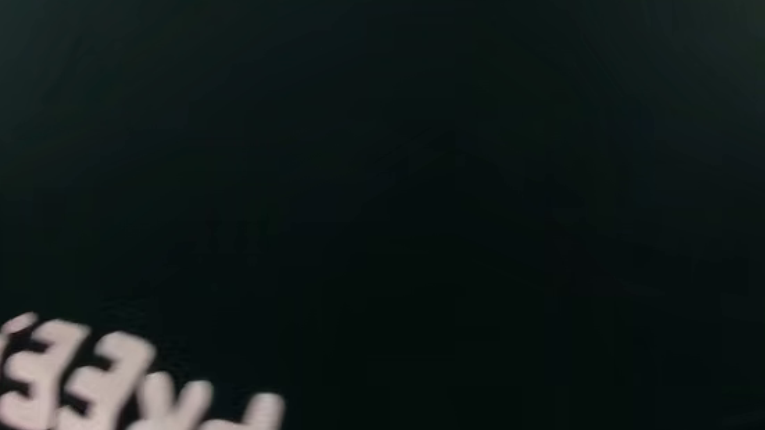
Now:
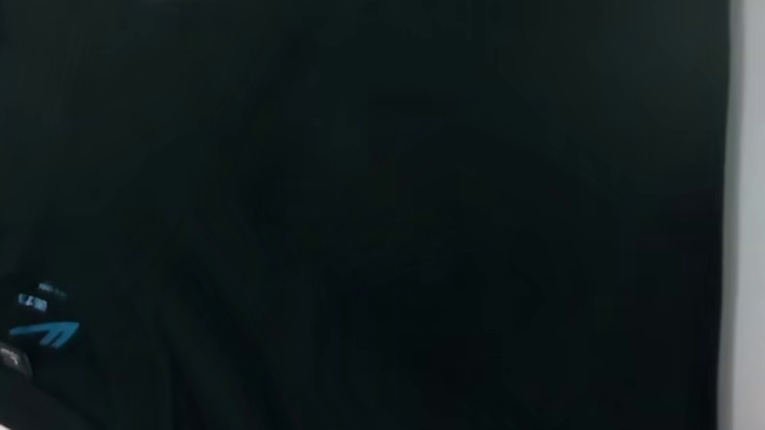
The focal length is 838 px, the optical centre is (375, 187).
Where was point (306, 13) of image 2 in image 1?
out of view
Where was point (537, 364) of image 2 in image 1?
out of view
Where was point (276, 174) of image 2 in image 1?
out of view
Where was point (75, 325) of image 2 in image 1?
out of view
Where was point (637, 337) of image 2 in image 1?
out of view
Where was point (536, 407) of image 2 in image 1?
out of view
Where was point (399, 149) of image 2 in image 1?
out of view
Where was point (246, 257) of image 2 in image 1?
out of view
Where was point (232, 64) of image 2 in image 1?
out of view
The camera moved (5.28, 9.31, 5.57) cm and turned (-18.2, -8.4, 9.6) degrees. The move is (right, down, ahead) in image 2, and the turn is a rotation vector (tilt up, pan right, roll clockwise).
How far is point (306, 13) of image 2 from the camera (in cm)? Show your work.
Match in image 1: out of view, so can't triangulate
Estimated depth ≈ 27.4 cm
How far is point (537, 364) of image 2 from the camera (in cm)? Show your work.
Match in image 1: out of view, so can't triangulate
Estimated depth ≈ 21.2 cm
